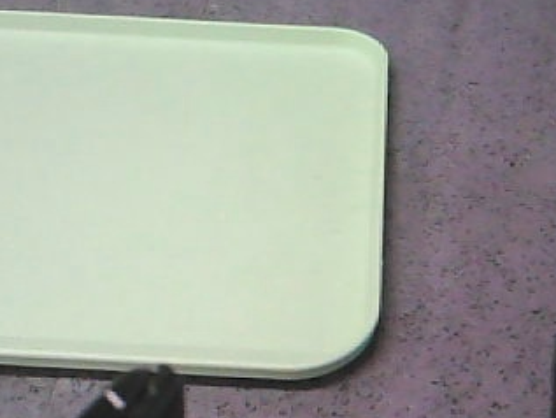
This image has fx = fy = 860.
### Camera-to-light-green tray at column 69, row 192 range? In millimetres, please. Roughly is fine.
419

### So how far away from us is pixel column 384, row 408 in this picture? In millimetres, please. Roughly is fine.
318

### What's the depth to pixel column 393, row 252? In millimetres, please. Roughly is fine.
383

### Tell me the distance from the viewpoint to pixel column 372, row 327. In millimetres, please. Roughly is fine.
332

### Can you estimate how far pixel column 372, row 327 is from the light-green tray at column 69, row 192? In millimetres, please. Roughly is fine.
169

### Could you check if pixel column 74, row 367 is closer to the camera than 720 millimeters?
yes

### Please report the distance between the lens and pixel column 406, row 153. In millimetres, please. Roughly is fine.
440

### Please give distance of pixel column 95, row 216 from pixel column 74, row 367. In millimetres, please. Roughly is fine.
87

